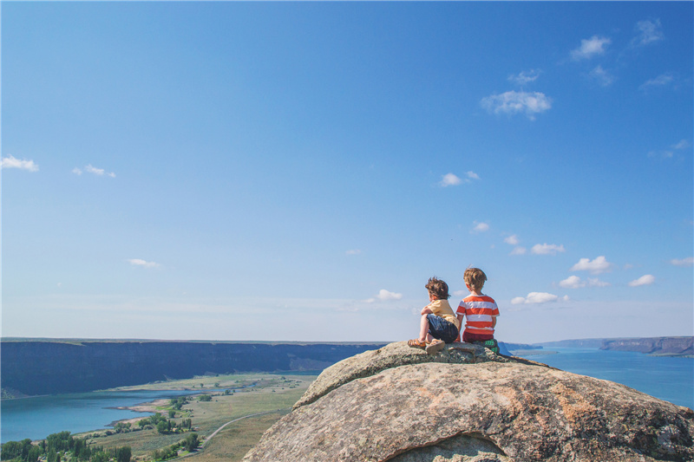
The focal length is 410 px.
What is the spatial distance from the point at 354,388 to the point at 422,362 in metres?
1.06

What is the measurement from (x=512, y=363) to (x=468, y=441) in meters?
1.65

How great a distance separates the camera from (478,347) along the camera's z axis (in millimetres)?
5988

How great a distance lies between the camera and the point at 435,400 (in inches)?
188

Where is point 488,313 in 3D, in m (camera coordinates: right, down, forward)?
(2.19, 1.27, 6.28)

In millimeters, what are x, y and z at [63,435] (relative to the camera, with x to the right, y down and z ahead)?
(-46687, 33746, 66938)

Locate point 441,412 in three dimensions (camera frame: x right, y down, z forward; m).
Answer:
(1.07, 2.05, 4.59)

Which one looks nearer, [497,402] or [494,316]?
[497,402]

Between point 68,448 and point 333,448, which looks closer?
point 333,448

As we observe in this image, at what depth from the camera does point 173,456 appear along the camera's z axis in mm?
55594

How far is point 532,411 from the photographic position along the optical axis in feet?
14.7

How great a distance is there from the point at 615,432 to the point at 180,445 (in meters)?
69.6

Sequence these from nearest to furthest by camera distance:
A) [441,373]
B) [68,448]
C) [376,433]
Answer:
[376,433] < [441,373] < [68,448]

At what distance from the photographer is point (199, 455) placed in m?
55.0

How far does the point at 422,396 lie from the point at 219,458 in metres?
58.6

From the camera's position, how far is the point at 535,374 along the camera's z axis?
508cm

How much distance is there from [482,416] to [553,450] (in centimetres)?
72

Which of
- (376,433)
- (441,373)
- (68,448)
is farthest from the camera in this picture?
(68,448)

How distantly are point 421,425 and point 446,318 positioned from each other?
6.37 ft

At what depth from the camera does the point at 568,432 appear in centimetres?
425

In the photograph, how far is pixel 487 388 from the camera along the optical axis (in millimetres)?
4859

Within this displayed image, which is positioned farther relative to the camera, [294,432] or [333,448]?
[294,432]

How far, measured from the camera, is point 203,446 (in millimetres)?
60656
